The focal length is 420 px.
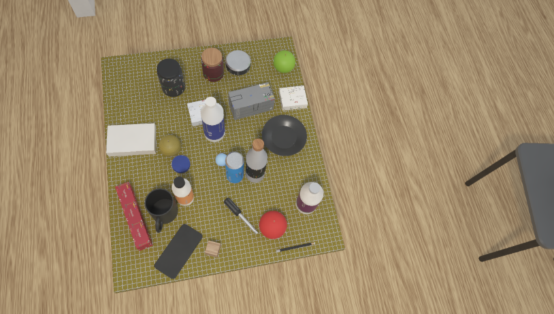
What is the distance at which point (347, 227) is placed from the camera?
2045 millimetres

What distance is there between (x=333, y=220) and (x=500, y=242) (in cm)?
123.5

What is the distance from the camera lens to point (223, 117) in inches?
49.41

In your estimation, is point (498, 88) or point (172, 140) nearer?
point (172, 140)

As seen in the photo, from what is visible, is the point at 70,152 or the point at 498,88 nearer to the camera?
the point at 70,152

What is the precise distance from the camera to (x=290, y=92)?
1.418 metres

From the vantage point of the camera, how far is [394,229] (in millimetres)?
2061

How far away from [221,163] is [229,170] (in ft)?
0.319

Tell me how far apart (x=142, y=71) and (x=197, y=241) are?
0.613 metres

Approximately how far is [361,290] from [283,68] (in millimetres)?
1102

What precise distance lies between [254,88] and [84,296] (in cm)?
121.4

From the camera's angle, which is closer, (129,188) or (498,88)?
(129,188)

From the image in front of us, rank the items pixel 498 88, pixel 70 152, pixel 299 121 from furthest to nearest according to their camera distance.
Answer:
pixel 498 88 > pixel 70 152 > pixel 299 121

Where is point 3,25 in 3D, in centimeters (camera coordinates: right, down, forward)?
(-148.7, -71.2, 230.8)

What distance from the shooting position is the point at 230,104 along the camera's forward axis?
1367 mm

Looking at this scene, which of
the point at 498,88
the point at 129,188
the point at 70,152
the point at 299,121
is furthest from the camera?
the point at 498,88

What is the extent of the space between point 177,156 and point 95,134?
1.005 m

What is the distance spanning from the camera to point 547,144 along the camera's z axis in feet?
5.827

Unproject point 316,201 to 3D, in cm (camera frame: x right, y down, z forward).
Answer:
(11.1, 12.3, 118.8)

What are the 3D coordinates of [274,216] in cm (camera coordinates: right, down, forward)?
(-0.7, 17.0, 120.8)

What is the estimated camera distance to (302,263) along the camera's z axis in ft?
6.442

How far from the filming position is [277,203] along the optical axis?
4.264 ft

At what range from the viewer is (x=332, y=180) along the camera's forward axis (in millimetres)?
2129
